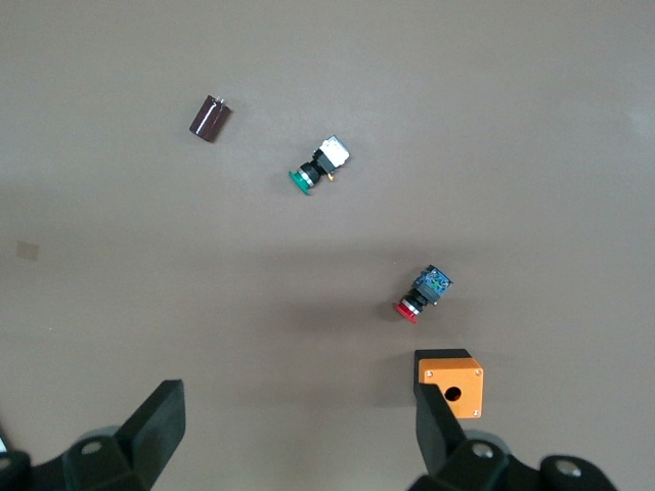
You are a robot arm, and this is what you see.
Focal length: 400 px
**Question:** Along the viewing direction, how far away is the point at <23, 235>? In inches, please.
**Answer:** 21.3

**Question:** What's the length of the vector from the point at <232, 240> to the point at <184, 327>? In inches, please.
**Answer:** 5.8

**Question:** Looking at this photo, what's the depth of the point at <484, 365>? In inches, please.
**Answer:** 22.7

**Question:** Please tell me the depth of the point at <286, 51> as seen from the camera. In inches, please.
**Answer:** 19.8

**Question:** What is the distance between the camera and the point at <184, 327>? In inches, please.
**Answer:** 22.3

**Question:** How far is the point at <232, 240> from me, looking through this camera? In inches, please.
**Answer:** 21.4

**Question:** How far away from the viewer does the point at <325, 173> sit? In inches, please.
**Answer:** 20.1

